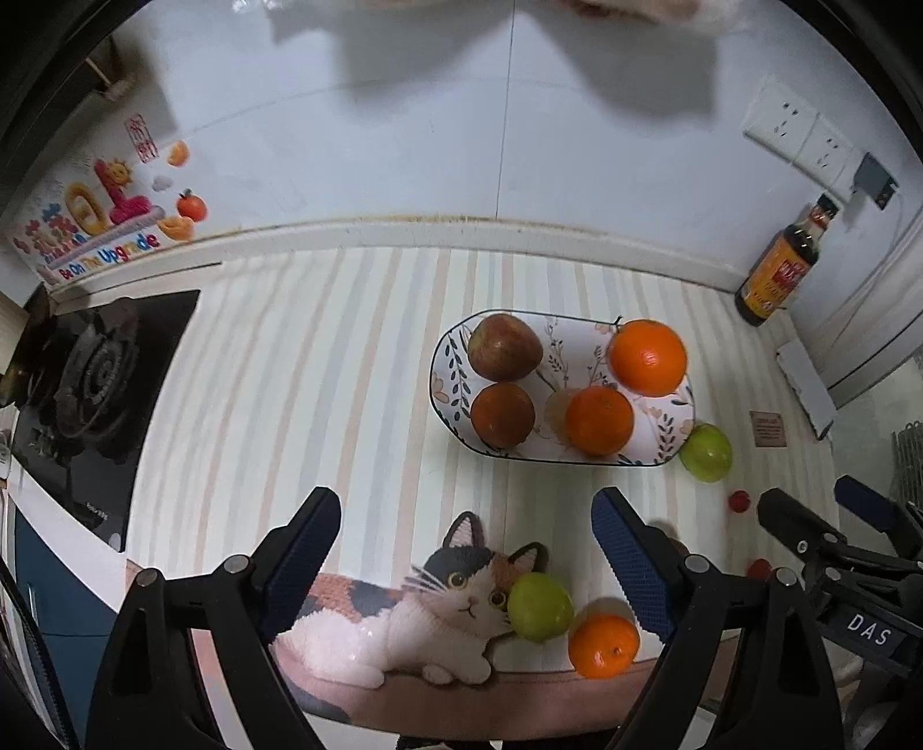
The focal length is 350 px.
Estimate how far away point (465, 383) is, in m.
0.346
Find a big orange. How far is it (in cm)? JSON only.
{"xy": [649, 360], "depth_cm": 29.2}
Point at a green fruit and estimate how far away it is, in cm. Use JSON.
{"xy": [540, 607], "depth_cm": 22.8}
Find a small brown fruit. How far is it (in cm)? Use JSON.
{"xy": [505, 350], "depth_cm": 29.9}
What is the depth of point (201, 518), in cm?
28.6
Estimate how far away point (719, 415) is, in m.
0.344
